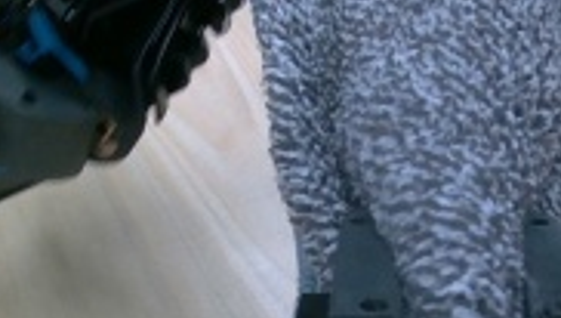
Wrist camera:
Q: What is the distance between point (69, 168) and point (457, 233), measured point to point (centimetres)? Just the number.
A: 9.4
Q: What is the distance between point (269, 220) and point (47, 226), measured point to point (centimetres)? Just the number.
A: 8.9
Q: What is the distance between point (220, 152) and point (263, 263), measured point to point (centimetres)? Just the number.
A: 6.2
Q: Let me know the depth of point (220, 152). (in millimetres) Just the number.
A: 296
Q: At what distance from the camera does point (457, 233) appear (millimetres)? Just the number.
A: 81
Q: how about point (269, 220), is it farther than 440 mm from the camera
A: no
